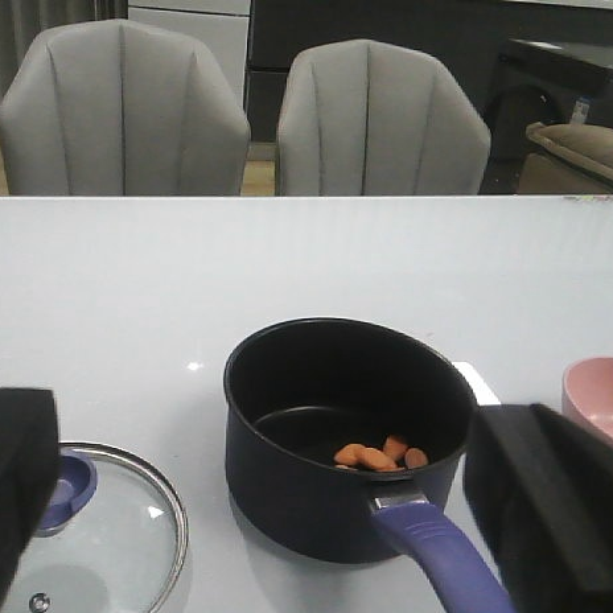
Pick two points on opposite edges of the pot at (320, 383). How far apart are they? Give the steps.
True size ≈ 14.4 cm
Edge pixels: (242, 509), (456, 466)
Apparent size = √((456 − 242)² + (509 − 466)²) = 218 px
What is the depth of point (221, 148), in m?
1.315
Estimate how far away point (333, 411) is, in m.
0.538
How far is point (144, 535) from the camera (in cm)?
42.4
